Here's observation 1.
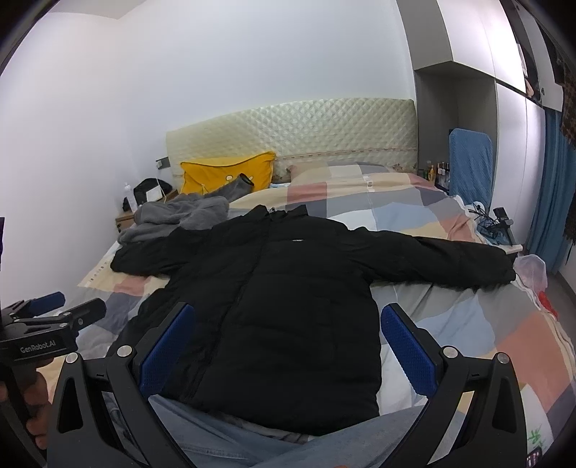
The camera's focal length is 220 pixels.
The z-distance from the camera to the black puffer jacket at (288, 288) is 47.0 centimetres.
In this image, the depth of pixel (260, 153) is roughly 122.7 centimetres.
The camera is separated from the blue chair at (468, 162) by 81.6 centimetres.
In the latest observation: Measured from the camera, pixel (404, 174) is 100.5 centimetres away.
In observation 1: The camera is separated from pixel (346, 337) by 36.6 centimetres.
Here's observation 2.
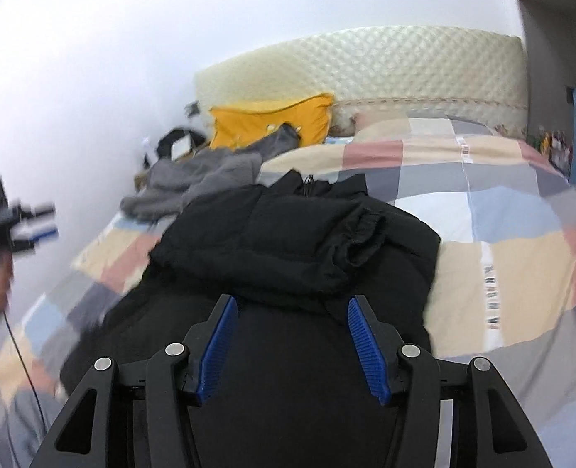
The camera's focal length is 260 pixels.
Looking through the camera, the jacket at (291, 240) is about 33.8 centimetres away.
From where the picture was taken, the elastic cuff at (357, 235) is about 32.4 centimetres away.
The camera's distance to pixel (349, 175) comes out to 68.9 centimetres.
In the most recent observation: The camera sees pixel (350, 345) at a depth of 27.1 centimetres.
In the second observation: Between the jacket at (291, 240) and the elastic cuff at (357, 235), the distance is 8.7 centimetres.
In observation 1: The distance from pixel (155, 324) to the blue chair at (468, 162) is 144.5 centimetres.
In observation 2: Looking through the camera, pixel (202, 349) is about 7.7 centimetres away.
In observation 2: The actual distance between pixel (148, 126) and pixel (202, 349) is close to 183.1 centimetres.
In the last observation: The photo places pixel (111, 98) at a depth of 113.0 centimetres.
